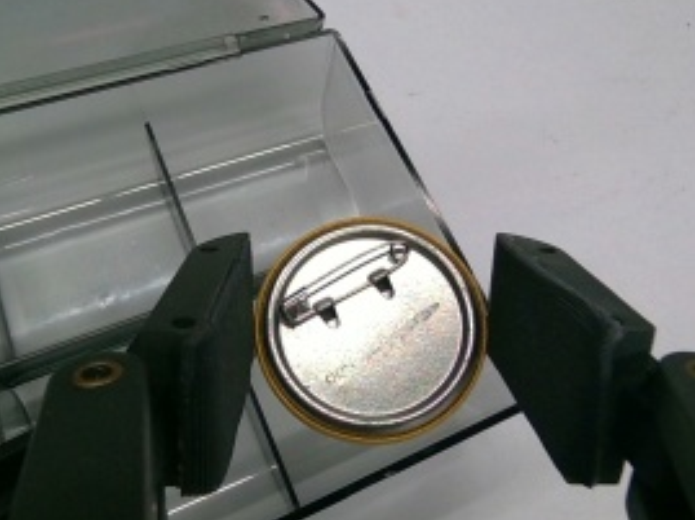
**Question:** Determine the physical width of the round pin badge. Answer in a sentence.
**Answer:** In reality, the round pin badge is 4.0 centimetres wide.

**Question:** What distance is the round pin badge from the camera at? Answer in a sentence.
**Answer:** The depth of the round pin badge is 9.7 centimetres.

